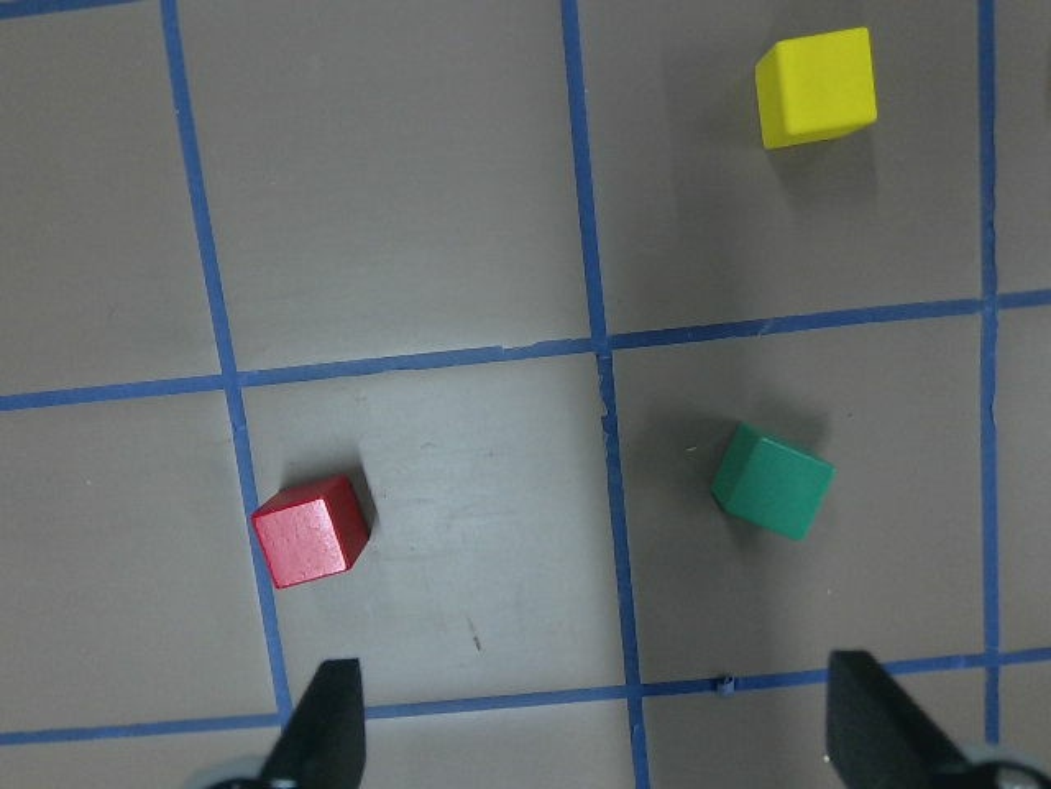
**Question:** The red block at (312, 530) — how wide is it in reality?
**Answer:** 6.4 cm

